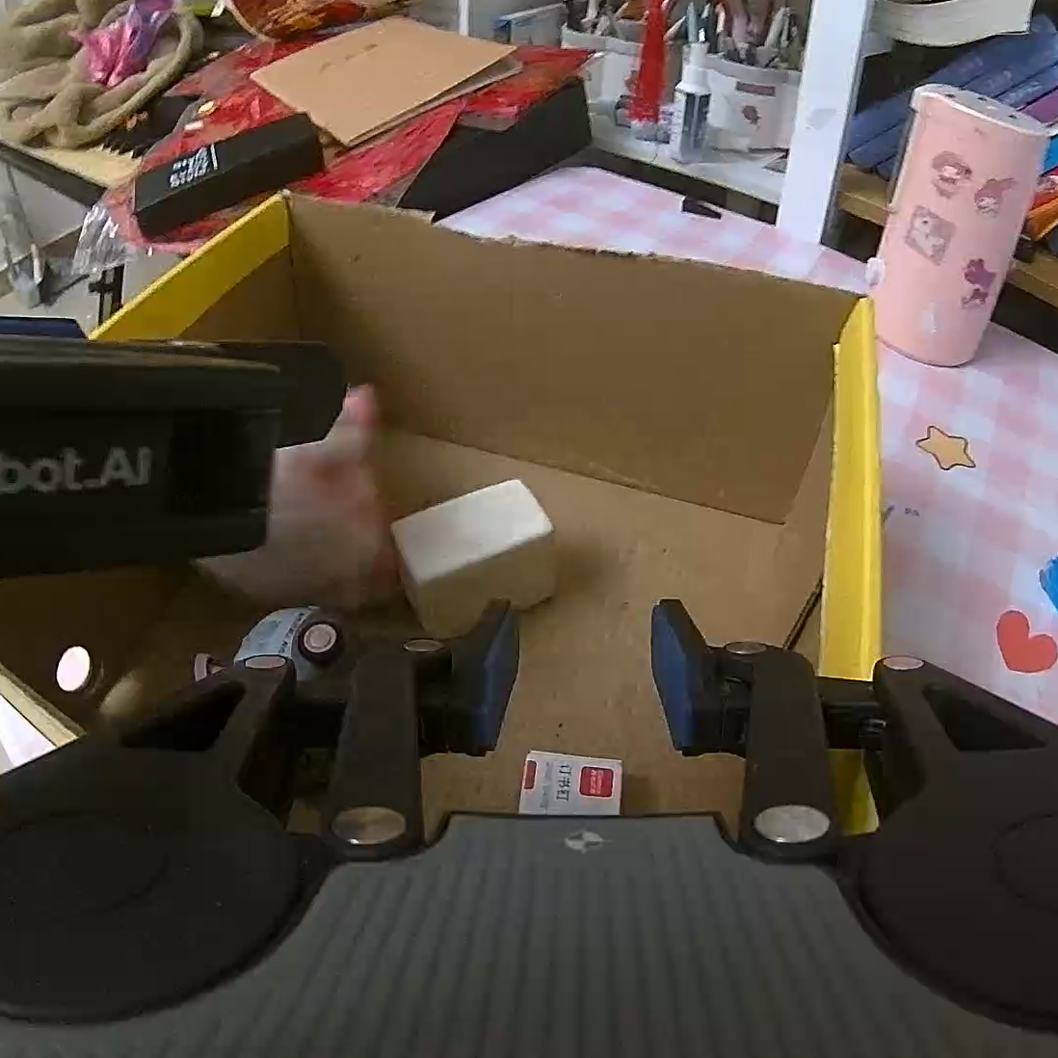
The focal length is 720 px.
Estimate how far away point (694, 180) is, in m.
0.634
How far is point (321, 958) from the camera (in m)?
0.039
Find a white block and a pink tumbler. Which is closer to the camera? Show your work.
White block: at (476, 557), depth ≈ 23.6 cm
Pink tumbler: at (958, 224), depth ≈ 35.5 cm
Depths: 23.6 < 35.5
Closer: white block
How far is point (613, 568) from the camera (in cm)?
28.7
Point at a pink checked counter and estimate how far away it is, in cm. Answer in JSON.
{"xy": [991, 403], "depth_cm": 39.2}
